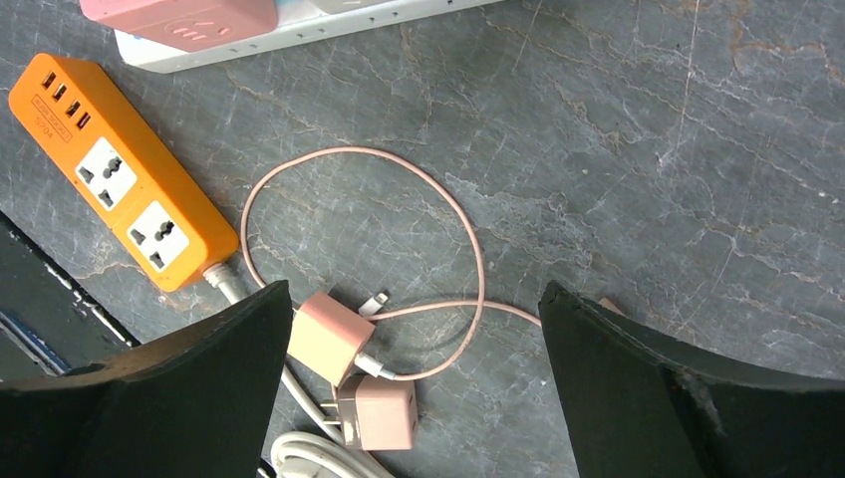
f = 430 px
Question: Measure how far the orange plastic power strip seen at (75, 112) is from the gripper's fingertips.
(A) 19.2 inches
(B) 10.1 inches
Answer: B

Question: Is the white power strip seen at (306, 25) positioned to the left or right of the gripper in this frame?
(A) right
(B) left
Answer: B

Question: Robot self-check: advance 3 inches in gripper direction; still short of the white power strip seen at (306, 25)?
(A) No
(B) Yes
Answer: B

